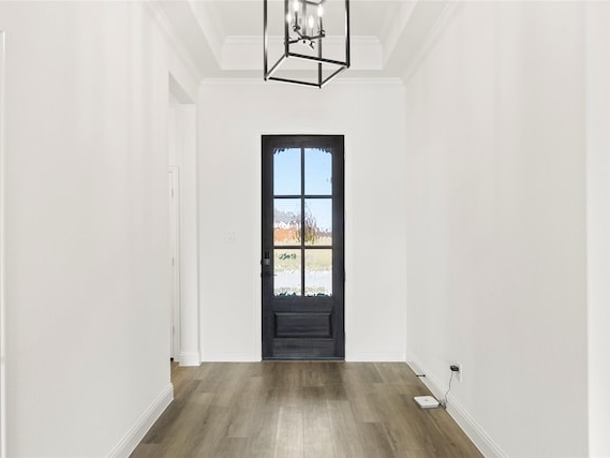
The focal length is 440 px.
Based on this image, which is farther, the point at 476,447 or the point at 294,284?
the point at 294,284

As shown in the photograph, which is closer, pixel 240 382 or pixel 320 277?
pixel 240 382

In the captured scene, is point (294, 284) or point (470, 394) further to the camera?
point (294, 284)

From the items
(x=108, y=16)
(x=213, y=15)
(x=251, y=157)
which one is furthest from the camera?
(x=251, y=157)

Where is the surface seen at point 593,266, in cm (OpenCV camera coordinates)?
(101, 13, 154)

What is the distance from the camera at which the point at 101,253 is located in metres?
2.12

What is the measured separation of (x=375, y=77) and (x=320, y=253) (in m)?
1.79

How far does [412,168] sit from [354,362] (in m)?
1.92

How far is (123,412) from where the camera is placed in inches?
94.6

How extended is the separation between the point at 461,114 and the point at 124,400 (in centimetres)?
262

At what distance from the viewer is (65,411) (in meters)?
1.83

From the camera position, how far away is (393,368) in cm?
408

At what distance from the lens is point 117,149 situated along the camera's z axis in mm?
2300

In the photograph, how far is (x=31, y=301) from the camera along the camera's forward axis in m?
1.60

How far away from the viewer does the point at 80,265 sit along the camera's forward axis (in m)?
1.94

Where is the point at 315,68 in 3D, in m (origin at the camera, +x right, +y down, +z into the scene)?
(0.10, -1.45, 3.99)

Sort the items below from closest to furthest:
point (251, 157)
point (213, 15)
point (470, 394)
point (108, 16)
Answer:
point (108, 16), point (470, 394), point (213, 15), point (251, 157)

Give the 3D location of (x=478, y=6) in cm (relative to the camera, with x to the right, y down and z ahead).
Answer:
(98, -125, 249)

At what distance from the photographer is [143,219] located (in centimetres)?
267

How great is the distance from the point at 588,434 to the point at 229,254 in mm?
3247

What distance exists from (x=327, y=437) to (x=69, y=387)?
154 cm

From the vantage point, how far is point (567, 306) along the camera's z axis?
1.66 m

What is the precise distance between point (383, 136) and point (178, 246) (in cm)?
225
